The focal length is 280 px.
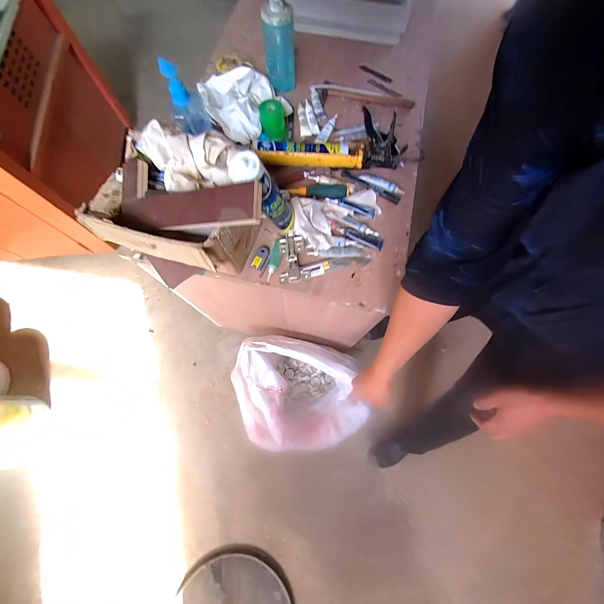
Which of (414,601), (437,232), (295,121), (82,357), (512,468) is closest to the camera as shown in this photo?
(437,232)

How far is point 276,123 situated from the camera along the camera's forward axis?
621mm

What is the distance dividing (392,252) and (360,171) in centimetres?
21.0

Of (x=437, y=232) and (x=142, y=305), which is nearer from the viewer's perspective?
(x=437, y=232)

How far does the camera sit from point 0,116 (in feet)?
3.210

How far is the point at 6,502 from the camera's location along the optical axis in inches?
47.22

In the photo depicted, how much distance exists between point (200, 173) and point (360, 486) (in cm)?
127.3

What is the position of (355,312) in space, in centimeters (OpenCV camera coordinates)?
(10.9, 2.2, 56.6)

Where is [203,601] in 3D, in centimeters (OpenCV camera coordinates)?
(-35.4, 108.2, 99.4)

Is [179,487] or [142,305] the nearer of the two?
[179,487]

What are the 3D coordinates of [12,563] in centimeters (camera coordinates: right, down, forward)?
(-118.1, 106.7, 112.6)

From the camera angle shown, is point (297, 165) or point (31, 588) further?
point (31, 588)

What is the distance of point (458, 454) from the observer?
4.026 feet

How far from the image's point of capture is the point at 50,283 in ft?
4.893

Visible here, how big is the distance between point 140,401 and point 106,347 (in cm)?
31.9

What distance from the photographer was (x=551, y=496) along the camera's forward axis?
1.112 metres

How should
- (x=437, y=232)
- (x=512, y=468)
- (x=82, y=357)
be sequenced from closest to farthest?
1. (x=437, y=232)
2. (x=512, y=468)
3. (x=82, y=357)

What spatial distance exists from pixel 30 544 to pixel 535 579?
6.643ft

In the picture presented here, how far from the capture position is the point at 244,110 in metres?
0.582

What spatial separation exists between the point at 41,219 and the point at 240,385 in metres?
1.091

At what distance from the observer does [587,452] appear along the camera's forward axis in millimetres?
1111

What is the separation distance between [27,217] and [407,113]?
145.4cm

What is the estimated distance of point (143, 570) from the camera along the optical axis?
3.556 feet
